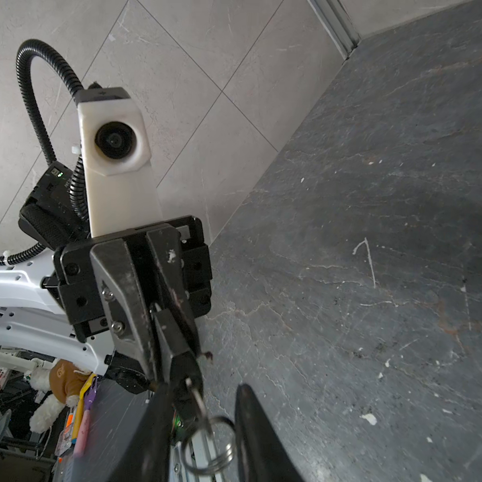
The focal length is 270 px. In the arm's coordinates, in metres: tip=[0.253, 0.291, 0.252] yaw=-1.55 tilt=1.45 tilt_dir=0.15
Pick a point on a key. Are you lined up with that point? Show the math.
Key: at (193, 390)
Going straight down, the gripper lands: below the picture
Offset right in the picture ≈ -0.006 m
Offset up in the picture ≈ 0.004 m
Picture right, in the arm's axes = (cos(yaw), sin(yaw)) = (cos(-1.55), sin(-1.55)) = (0.021, -1.000)
Picture up, in the arm's axes = (-sin(yaw), cos(yaw)) = (1.000, 0.021)
Move = offset right * picture right + offset up * picture up = -0.006 * (0.021, -1.000) + 0.004 * (1.000, 0.021) = (0.004, 0.006) m
Target = tip + move = (0.253, 0.291) + (0.004, 0.006) = (0.257, 0.297) m
Distance to move = sqrt(0.004^2 + 0.006^2) = 0.007 m
Lined up (within 0.02 m)? 0.007 < 0.02, so yes
